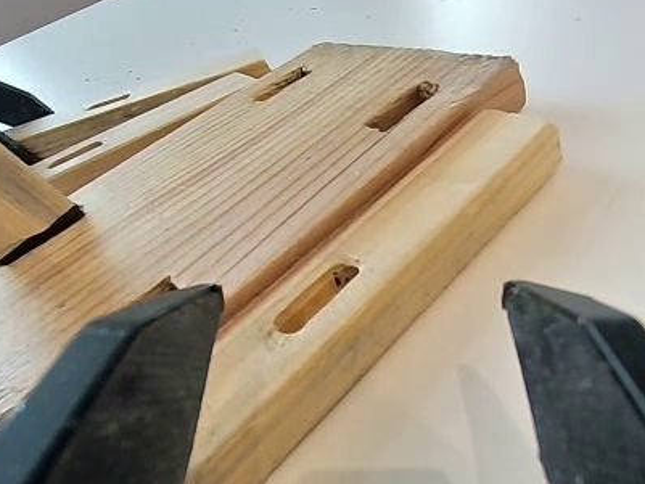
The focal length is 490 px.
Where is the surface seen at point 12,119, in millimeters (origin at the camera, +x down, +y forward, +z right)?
(-83, 371, -212)

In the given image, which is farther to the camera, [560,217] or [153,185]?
[153,185]

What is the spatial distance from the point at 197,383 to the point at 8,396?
82mm

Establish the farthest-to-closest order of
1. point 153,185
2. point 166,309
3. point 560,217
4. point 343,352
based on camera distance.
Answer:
point 153,185 → point 560,217 → point 343,352 → point 166,309

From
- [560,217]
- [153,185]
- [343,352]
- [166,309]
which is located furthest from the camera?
[153,185]

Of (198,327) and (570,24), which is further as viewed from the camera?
(570,24)

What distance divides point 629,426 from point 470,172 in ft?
0.377

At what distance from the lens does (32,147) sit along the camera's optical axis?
334 millimetres

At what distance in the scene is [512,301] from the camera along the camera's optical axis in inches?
3.78

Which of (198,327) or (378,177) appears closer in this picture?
(198,327)

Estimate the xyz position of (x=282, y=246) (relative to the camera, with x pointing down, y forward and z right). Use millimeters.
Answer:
(2, 156, -12)

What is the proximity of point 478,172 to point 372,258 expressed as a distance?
0.050 meters

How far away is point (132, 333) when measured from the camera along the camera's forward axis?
75mm

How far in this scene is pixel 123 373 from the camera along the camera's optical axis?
2.75 inches

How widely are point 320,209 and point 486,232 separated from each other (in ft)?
0.183

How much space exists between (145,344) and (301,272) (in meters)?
0.076

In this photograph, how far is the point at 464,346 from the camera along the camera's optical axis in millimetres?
135

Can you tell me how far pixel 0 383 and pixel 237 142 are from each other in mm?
123

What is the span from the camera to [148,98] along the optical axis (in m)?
0.325

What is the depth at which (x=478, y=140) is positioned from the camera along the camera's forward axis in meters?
0.172

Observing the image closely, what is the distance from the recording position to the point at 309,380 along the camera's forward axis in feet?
0.397

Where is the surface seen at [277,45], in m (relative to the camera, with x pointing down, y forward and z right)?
(-0.150, 0.390, -0.033)

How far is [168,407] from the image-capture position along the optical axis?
81 mm
